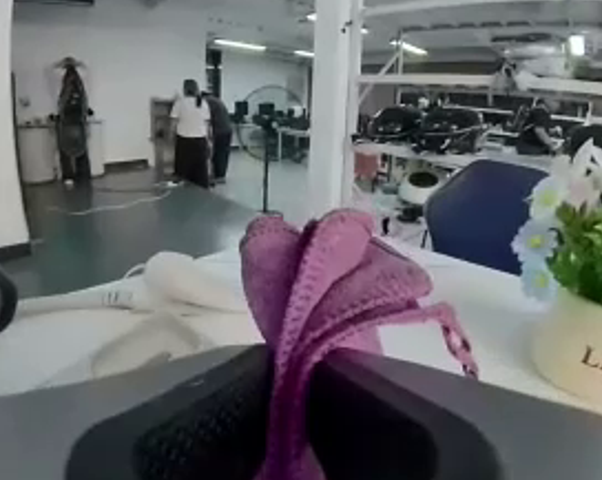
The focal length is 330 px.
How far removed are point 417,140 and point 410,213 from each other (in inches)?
16.70

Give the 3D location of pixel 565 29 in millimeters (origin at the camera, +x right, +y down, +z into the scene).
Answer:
(1623, -1198, 1458)

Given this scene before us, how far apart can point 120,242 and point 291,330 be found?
8.533 feet

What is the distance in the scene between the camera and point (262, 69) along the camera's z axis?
5.01m

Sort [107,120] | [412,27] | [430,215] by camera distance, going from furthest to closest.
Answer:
[107,120] > [412,27] > [430,215]

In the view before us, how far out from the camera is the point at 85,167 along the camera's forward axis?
3.73 metres

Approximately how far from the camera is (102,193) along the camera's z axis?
131.38 inches

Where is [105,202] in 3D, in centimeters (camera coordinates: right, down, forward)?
(-199.3, -33.3, 310.9)

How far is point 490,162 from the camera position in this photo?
3.173 ft

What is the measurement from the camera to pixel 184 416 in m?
0.07

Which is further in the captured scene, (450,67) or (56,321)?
(450,67)

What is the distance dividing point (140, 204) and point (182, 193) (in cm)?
59.4

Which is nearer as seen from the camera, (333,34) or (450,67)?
(333,34)

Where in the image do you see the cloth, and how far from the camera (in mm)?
[324,286], 103 mm

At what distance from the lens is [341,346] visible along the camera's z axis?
4.09 inches

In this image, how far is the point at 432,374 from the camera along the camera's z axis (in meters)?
0.09

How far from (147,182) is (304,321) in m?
4.37

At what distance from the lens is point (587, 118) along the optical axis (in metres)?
4.19
